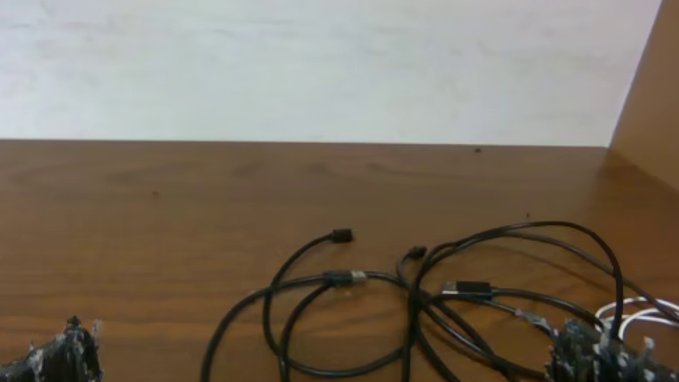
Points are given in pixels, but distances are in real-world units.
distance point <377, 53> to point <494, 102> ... 184 millimetres.
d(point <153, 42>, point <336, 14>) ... 223 millimetres.
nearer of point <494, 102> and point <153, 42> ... Point <153, 42>.
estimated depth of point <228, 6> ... 531 millimetres.
